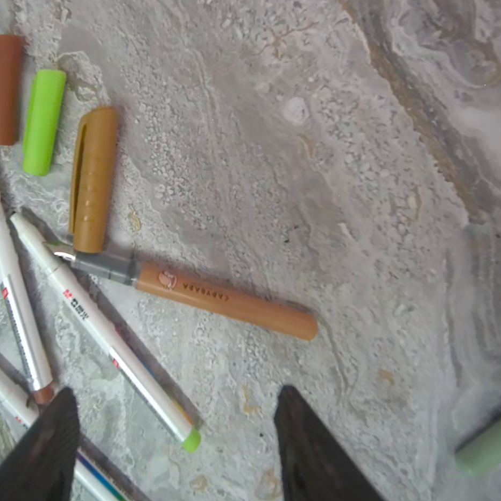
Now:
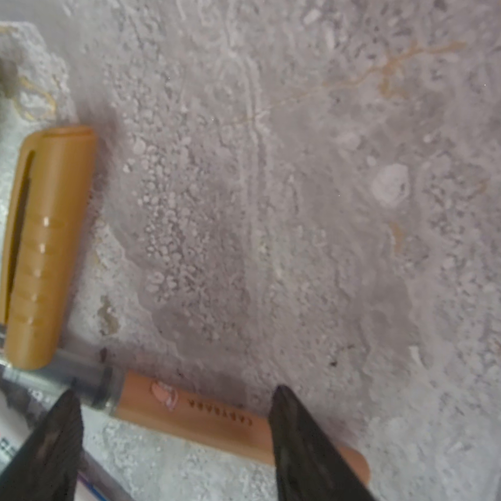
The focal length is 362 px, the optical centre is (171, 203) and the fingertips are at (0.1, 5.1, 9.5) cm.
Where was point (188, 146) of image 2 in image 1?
[169, 103]
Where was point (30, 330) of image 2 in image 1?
[87, 224]
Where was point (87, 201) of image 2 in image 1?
[116, 144]
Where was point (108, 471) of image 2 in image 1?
[143, 340]
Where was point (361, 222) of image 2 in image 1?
[282, 137]
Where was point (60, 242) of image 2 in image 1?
[102, 170]
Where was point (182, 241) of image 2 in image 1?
[173, 162]
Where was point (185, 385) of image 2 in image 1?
[188, 265]
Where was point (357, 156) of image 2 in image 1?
[270, 96]
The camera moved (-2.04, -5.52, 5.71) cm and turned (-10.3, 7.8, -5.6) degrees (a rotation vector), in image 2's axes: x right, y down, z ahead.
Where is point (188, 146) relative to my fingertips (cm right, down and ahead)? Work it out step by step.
Same point in image 1: (169, 103)
Lens distortion: small, but non-square pixels can throw off triangulation
Depth by eye ≈ 8.8 cm
Right of the camera = (x - centre x) × depth / focal length = (188 - 171) × 8.8 / 362 = 0.4 cm
Down from the camera = (y - centre y) × depth / focal length = (146 - 203) × 8.8 / 362 = -1.4 cm
Offset = (right, down, depth) - fingertips = (0.4, -1.4, 8.8) - (0.1, 5.1, 9.5) = (0.3, -6.5, -0.7) cm
Would closing now pinch that exact spot? no
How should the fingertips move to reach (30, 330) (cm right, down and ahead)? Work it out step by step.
Same point in image 1: (87, 224)
Lens distortion: small
Corrected for the turn = (87, 224) rotated by (10.3, -7.8, 5.6) degrees = (34, 147)
Parallax in y = 147 - 330 = -183 px
Pixels from centre = 147 - 203 = -56 px
Depth = (focal length × move down - pixels from centre × move ahead) / parallax = (362 × (-5.52) - (-56) × 5.71) / (-183) = (-1998.24 - (-319.76)) / (-183) = -1678.48 / (-183) = 9.2 cm
Right of the camera ≈ -3.6 cm
Down from the camera ≈ 3.0 cm
Offset = (right, down, depth) - fingertips = (-3.6, 3.0, 9.2) - (0.1, 5.1, 9.5) = (-3.7, -2.1, -0.3) cm
Would closing now pinch that exact spot? no
